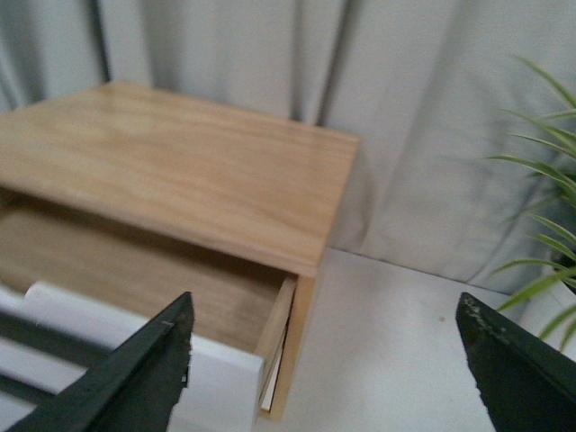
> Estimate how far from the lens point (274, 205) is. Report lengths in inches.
It's about 11.6 inches away.
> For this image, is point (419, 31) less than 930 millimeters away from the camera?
Yes
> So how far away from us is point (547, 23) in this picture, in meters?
0.365 meters from the camera.
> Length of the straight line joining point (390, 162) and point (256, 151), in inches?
I get 7.9 inches.
